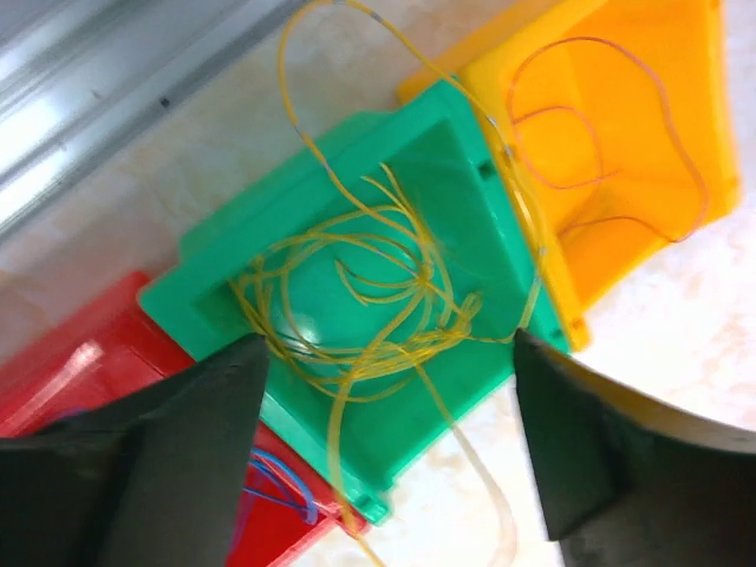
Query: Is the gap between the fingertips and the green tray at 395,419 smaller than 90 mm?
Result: no
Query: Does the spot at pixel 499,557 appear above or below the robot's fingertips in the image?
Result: below
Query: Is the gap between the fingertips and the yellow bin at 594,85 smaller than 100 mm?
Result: no
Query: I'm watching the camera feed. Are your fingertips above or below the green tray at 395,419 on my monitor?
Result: above
